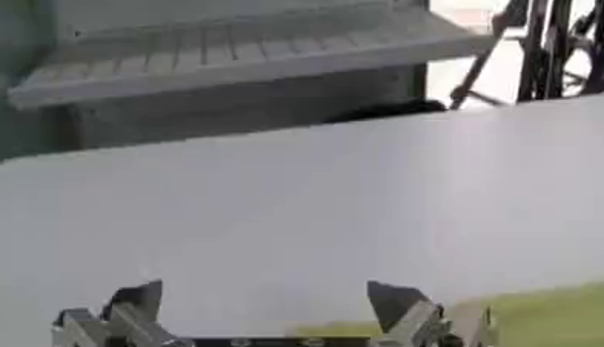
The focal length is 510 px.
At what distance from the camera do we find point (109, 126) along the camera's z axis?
124.9 cm

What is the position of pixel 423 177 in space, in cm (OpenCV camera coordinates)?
(9.0, 0.3, 40.1)

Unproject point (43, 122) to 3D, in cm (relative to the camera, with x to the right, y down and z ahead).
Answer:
(-57.6, -11.5, 106.7)

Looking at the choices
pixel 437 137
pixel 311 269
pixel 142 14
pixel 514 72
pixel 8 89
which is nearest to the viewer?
pixel 311 269

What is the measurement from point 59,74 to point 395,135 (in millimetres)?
740

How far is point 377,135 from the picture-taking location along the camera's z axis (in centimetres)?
47.0

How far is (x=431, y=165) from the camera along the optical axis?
418 mm

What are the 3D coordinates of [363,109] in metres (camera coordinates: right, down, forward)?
(0.149, -0.160, 1.303)

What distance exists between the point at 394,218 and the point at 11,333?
0.798ft

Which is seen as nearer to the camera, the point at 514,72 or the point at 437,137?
the point at 437,137

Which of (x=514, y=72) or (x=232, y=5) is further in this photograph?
(x=514, y=72)

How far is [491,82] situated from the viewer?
1403 millimetres

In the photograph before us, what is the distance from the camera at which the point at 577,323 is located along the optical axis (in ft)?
0.866

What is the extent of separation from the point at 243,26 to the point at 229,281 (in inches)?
38.17

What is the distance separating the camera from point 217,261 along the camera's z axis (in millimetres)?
312

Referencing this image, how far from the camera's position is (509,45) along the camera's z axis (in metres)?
1.334

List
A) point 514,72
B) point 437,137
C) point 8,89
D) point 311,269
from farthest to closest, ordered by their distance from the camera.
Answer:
point 514,72
point 8,89
point 437,137
point 311,269

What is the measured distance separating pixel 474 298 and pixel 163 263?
0.179 m

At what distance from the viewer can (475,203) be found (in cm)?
36.5

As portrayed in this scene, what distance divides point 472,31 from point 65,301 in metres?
0.951

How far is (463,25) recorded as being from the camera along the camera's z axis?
1.073m

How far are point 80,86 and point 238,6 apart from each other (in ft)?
1.608

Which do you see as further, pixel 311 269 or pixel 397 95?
pixel 397 95
